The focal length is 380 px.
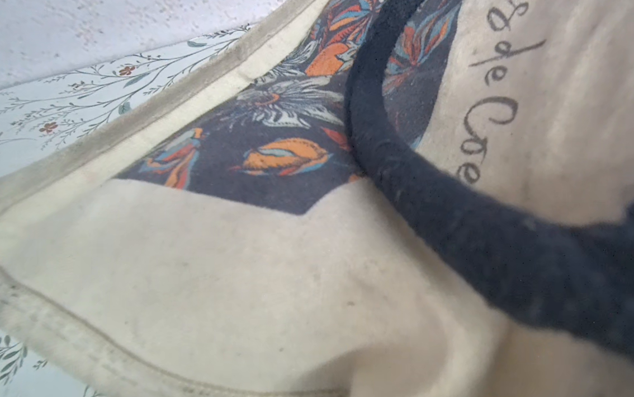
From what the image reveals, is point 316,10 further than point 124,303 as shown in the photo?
Yes

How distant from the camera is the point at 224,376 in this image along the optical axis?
9.1 centimetres

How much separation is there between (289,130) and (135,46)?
431 mm

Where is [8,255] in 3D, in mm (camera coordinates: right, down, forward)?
(-91, 16, 126)

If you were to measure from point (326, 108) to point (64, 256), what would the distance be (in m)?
0.094

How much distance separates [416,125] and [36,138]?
39.7 cm

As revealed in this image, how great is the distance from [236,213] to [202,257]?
0.049ft

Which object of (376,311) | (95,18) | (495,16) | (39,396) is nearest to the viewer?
(376,311)

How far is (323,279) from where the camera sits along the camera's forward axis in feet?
0.301

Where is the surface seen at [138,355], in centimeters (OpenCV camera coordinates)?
(-4.3, 3.7, 9.9)

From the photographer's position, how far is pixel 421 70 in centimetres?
13.7

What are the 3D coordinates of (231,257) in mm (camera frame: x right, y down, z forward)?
(-22, 15, 103)

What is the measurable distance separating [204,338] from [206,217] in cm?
3.3

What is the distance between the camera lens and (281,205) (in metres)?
0.109

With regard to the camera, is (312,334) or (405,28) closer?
(312,334)

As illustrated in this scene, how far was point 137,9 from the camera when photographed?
1.523 ft

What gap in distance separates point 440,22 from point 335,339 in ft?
0.403

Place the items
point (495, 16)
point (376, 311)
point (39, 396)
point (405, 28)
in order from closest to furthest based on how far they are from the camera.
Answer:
1. point (376, 311)
2. point (495, 16)
3. point (405, 28)
4. point (39, 396)

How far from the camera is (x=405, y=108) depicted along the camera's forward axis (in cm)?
12.8

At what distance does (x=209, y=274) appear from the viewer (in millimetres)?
102

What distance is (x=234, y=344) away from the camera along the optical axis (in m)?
0.092

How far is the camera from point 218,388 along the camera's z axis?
91mm

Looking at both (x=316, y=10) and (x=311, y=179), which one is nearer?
(x=311, y=179)
